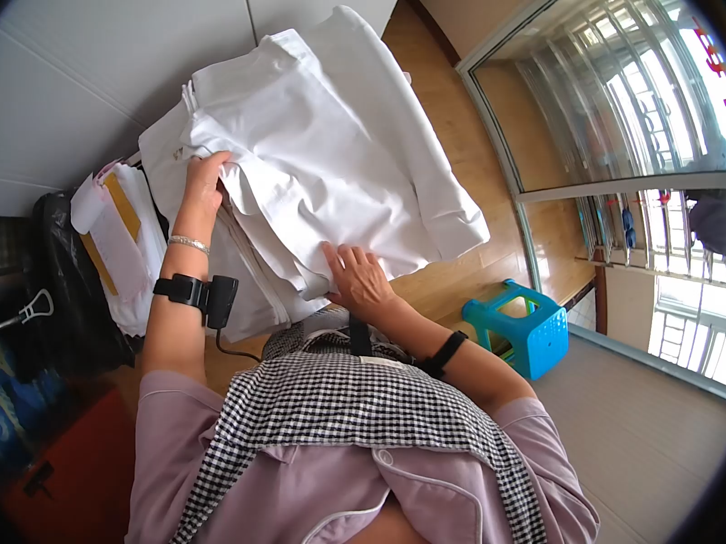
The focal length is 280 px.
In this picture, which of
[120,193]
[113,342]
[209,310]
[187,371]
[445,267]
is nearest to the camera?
[187,371]

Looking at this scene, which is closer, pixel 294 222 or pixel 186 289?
pixel 186 289

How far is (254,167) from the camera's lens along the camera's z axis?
15.62 inches

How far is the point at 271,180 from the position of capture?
1.348 ft

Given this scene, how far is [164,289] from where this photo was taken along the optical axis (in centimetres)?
28.1

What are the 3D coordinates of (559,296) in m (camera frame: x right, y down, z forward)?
(1.540, 0.207, 1.779)

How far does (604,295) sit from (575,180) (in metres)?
0.95

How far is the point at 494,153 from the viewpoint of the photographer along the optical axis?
1412mm

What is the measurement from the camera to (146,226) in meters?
0.43

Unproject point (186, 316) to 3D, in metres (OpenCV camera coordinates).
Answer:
(-0.214, 0.057, 0.286)

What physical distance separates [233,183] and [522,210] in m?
1.62

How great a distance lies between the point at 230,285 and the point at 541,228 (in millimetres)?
1941

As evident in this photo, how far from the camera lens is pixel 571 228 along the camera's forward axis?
5.057ft

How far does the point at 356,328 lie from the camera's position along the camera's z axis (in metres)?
0.47

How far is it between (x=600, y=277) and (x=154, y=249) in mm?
2642

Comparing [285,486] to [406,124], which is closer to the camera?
[285,486]

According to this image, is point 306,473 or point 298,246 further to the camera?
point 298,246

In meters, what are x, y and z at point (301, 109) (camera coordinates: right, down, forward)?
(-0.101, -0.276, 0.406)

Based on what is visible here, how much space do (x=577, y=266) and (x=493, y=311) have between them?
1028 mm

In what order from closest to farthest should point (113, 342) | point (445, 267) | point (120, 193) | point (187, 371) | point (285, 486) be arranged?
1. point (285, 486)
2. point (187, 371)
3. point (120, 193)
4. point (113, 342)
5. point (445, 267)

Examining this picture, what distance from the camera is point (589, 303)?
1.74 m

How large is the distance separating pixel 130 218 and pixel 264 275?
1.037 feet

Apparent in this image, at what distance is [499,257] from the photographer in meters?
1.51
